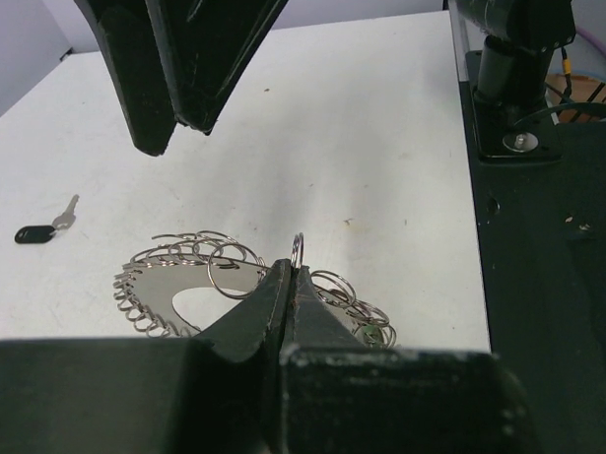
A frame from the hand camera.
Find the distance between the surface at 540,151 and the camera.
about 347 millimeters

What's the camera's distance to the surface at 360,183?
about 373 millimeters

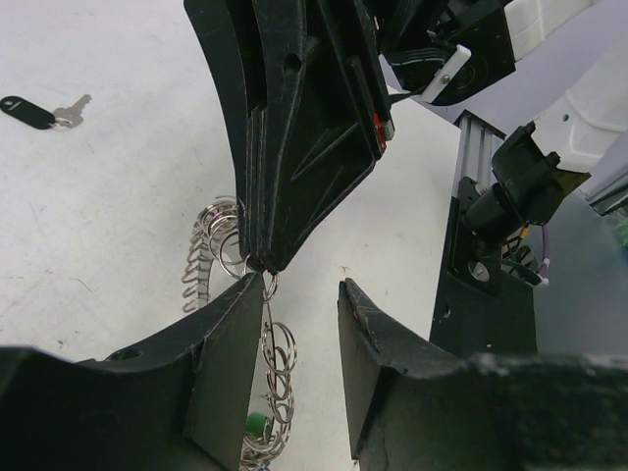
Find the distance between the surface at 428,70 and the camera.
about 238 millimeters

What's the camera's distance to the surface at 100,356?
about 265 millimeters

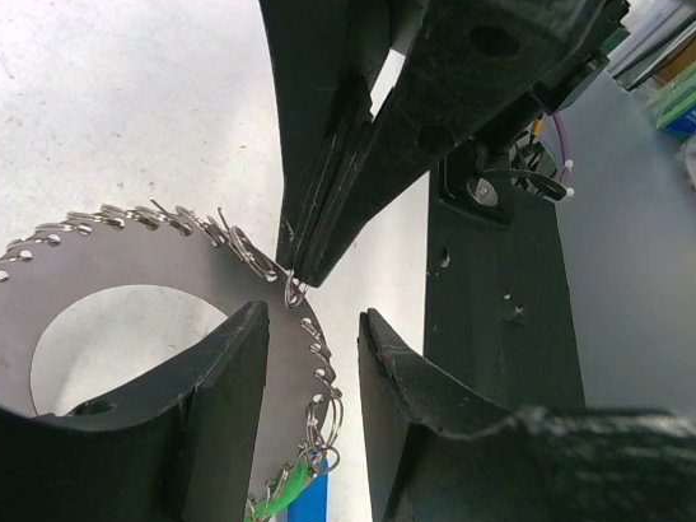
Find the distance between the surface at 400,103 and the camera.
about 98 millimeters

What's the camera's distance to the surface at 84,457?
about 45 millimeters

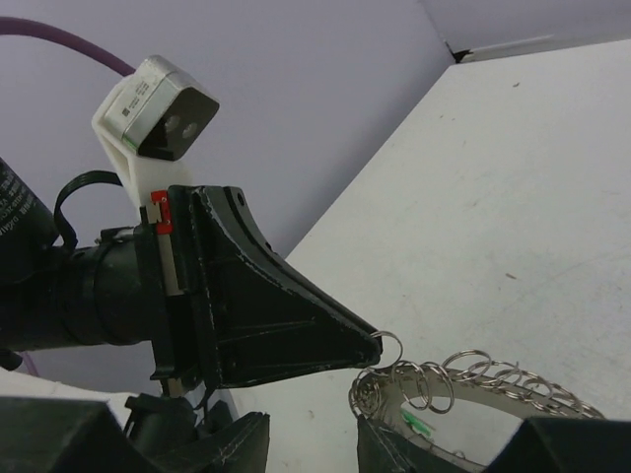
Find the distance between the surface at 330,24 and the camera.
about 675 millimeters

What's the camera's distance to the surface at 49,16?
about 519 millimeters

